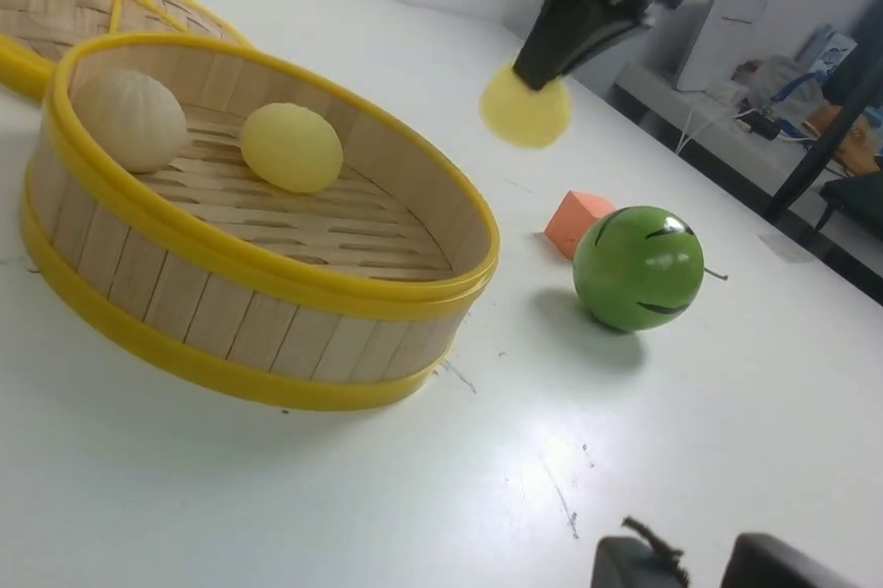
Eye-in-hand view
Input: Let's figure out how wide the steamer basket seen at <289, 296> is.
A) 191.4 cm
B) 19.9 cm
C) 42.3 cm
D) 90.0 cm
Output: B
